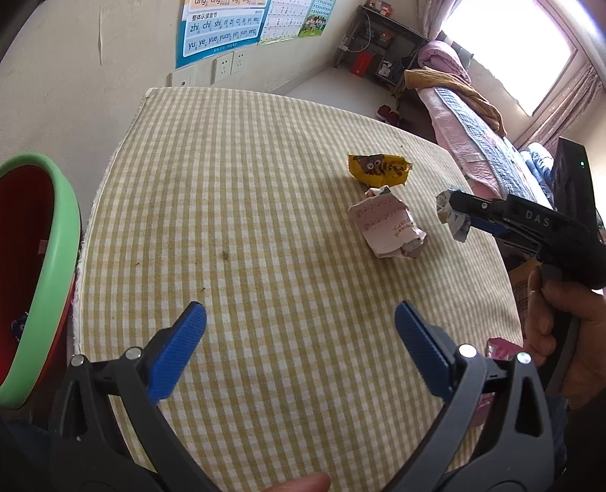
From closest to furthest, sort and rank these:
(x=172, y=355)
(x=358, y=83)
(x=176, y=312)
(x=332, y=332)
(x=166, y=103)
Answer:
(x=172, y=355)
(x=176, y=312)
(x=332, y=332)
(x=166, y=103)
(x=358, y=83)

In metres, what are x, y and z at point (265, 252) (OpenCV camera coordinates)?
(-0.026, 0.011, 0.170)

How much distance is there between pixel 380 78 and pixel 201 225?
2.476 m

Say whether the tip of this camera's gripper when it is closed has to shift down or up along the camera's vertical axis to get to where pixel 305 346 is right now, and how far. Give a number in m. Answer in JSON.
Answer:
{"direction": "down", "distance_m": 0.039}

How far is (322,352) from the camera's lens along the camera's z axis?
14.6 centimetres

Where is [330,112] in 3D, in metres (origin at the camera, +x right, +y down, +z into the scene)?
(0.042, -0.182, 0.305)

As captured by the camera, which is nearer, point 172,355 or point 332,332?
point 172,355

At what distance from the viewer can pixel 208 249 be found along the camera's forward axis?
0.516 ft

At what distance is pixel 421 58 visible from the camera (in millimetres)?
1330

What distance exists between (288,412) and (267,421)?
0.014 meters

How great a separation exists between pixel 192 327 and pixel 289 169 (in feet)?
0.562

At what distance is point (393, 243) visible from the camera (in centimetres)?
18.8

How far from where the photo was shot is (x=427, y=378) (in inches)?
2.64

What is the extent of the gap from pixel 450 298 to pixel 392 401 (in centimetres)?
12.8

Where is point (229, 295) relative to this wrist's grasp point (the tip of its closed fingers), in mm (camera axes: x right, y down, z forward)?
(-48, 4, 16)

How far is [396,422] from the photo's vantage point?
128mm

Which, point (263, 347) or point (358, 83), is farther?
point (358, 83)

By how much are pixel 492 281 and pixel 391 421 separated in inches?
9.88

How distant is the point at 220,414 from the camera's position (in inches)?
4.15

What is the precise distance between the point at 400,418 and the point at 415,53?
2538 millimetres

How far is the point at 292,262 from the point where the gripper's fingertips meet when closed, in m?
0.046

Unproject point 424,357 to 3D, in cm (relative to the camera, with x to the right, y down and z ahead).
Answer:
(4.9, 4.7, 7.4)

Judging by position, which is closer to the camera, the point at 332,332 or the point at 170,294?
the point at 170,294

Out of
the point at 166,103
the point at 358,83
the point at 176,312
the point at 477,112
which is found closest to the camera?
the point at 176,312

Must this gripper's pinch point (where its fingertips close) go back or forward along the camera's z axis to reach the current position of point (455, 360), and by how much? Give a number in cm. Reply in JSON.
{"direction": "back", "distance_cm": 7.1}

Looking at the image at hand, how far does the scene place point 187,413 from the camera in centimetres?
9.9

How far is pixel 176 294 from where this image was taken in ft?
0.442
